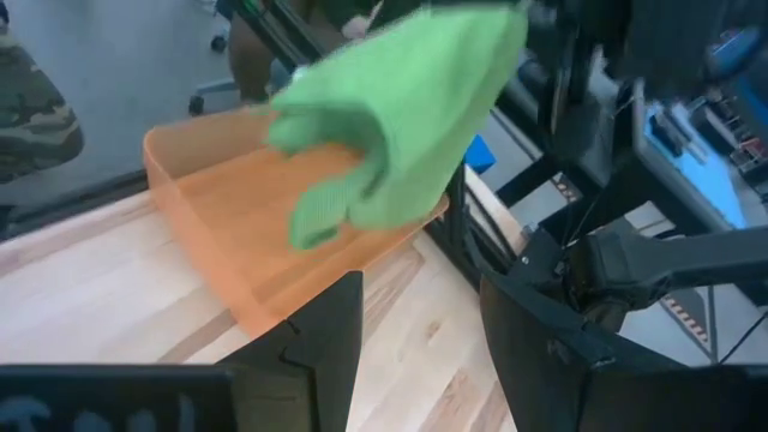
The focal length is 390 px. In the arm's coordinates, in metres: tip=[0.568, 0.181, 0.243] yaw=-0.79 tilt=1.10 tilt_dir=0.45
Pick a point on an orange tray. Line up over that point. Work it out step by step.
Orange tray: pixel (228, 185)
Where the gripper would land: (211, 417)
Error right in the picture: about -0.037 m (measured in the arm's xy plane; from this camera angle, the point appears right of the landing spot)
Error up in the picture: about 0.204 m
Picture right, in the arm's axes = (cos(yaw), sin(yaw)) = (cos(-0.79), sin(-0.79)) = (0.704, -0.710)
Picture up, in the arm's axes = (-sin(yaw), cos(yaw)) = (0.710, 0.704)
Move = error right * picture right + error up * picture up = -0.037 * (0.704, -0.710) + 0.204 * (0.710, 0.704) = (0.119, 0.170) m
New position = tip + move = (0.568, 0.181) + (0.119, 0.170) = (0.687, 0.351) m
Length of the move = sqrt(0.119^2 + 0.170^2) = 0.208 m
Lined up before the move (within 0.02 m)? 0.208 >= 0.02, so no
